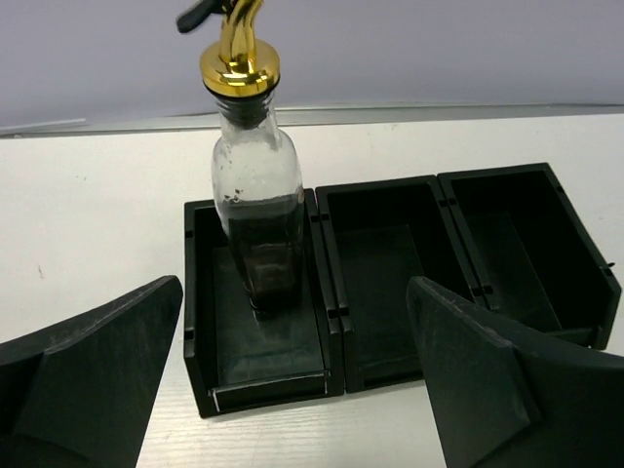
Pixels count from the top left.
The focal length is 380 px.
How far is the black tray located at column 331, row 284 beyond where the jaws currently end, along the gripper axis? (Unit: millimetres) 91 mm.
